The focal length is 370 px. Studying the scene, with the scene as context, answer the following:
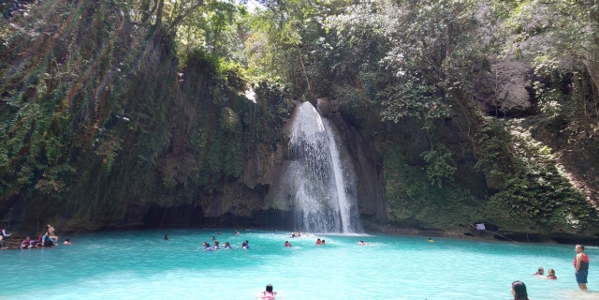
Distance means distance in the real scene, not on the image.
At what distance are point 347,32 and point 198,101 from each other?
9.39 metres

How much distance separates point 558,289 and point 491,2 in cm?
1429

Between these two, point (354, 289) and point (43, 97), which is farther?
point (43, 97)

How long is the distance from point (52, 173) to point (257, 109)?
10.3 meters

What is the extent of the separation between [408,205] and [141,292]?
15.0 m

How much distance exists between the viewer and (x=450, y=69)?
62.7 feet

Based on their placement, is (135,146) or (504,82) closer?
(135,146)

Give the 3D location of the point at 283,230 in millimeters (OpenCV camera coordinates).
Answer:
(-898, 4388, 20359)

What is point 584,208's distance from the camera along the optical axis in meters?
15.9

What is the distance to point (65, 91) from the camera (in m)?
13.5

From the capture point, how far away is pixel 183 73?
18.7m

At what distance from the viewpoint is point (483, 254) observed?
44.7 ft

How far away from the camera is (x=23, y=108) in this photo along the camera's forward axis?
12.5m

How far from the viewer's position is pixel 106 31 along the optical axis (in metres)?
15.3

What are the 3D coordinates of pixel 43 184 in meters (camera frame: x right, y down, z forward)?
(-8.80, 1.17, 12.77)

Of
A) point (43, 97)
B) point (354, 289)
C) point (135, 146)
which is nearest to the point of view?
point (354, 289)

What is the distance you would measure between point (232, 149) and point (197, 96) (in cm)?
324

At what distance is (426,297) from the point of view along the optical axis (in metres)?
7.72

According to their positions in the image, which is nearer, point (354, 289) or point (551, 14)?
point (354, 289)

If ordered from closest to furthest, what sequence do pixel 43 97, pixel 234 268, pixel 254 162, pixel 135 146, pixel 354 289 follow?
pixel 354 289 → pixel 234 268 → pixel 43 97 → pixel 135 146 → pixel 254 162

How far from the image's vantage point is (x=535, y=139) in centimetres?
1809

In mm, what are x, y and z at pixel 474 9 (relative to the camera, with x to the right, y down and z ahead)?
(8757, -7019, 18625)

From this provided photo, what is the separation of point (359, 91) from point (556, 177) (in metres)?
10.2
